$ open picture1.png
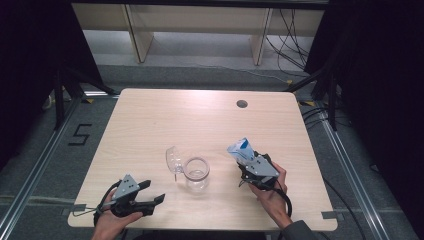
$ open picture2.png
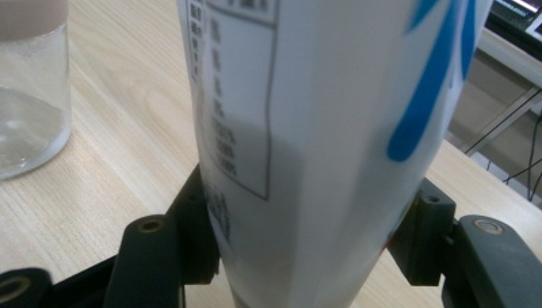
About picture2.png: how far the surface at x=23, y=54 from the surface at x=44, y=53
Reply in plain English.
The surface at x=23, y=54 and the surface at x=44, y=53 are 0.9 cm apart.
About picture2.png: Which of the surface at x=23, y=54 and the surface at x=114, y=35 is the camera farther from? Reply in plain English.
Between the surface at x=114, y=35 and the surface at x=23, y=54, the one that lies farther from the camera is the surface at x=114, y=35.
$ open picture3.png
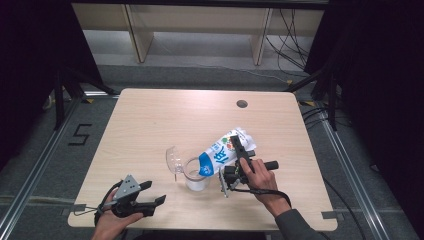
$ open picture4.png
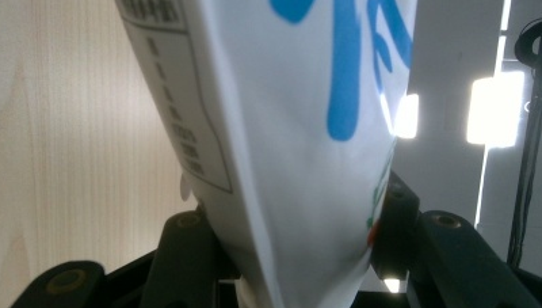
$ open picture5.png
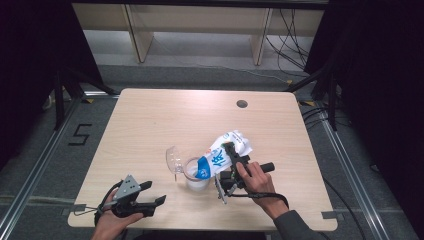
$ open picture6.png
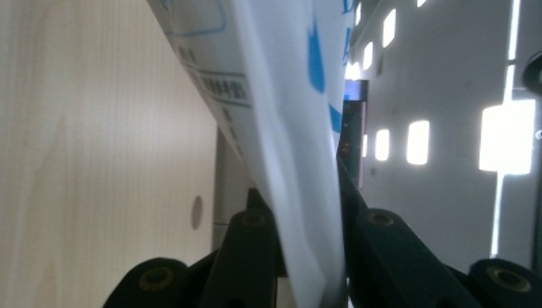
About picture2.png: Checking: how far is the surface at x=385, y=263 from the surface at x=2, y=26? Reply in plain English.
The distance from the surface at x=385, y=263 to the surface at x=2, y=26 is 23.8 cm.
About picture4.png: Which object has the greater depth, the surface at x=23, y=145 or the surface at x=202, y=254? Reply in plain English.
Between the surface at x=23, y=145 and the surface at x=202, y=254, the object deeper in the scene is the surface at x=23, y=145.
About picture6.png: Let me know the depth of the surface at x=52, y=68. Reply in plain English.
The surface at x=52, y=68 has a depth from the camera of 16.3 cm.
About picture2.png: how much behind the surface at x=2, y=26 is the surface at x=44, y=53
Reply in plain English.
Subtracting the depth of the surface at x=2, y=26 from that of the surface at x=44, y=53 gives 2.1 cm.
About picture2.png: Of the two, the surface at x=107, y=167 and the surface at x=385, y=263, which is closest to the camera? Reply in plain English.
Between the surface at x=107, y=167 and the surface at x=385, y=263, the one that comes first in depth is the surface at x=107, y=167.
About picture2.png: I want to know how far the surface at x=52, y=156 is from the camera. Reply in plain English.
The distance from the camera to the surface at x=52, y=156 is 16.0 cm.
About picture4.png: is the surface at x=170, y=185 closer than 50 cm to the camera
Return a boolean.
true
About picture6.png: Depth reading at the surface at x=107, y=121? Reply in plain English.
Relative to the camera, the surface at x=107, y=121 sits at a depth of 21.5 cm.
